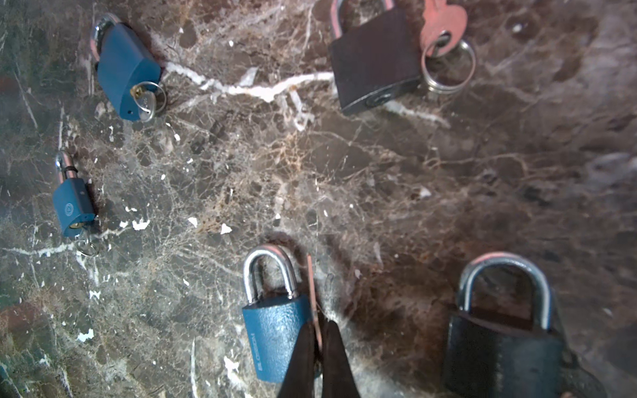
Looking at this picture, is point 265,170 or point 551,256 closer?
point 551,256

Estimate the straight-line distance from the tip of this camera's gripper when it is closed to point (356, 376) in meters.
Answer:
0.035

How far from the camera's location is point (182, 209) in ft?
0.497

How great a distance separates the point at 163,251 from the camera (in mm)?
160

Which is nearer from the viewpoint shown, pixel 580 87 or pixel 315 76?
pixel 580 87

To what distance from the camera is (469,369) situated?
78mm

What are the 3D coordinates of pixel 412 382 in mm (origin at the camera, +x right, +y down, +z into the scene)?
(42, 72, 97)

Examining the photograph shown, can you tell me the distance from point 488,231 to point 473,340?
37mm

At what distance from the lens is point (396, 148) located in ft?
0.317

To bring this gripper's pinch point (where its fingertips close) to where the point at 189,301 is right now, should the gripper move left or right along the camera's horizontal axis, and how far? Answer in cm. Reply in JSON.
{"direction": "left", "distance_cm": 8.4}

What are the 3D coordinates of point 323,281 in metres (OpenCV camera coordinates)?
(0.004, 0.035, 0.112)

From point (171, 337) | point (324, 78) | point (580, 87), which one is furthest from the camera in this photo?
point (171, 337)

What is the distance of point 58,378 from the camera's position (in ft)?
0.772

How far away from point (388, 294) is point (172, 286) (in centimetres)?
14.6

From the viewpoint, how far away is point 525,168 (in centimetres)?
8.0

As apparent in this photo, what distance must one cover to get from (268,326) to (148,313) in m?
0.124

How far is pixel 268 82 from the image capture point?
0.121 metres

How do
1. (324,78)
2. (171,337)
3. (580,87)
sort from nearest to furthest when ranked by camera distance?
(580,87) < (324,78) < (171,337)

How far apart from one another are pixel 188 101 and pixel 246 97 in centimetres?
4.8

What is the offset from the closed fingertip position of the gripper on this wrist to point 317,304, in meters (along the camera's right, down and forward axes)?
(0.002, -0.004, 0.019)

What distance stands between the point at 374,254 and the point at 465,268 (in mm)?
35

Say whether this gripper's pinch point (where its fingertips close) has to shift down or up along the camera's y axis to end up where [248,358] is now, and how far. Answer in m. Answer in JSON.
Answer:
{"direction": "down", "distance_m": 0.034}

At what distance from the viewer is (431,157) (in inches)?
3.60

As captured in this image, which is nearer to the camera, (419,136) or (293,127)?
(419,136)

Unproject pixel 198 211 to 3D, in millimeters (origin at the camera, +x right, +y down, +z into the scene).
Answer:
(-76, 3, 145)

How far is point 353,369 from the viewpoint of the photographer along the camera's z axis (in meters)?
0.107

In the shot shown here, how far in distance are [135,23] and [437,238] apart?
24.3cm
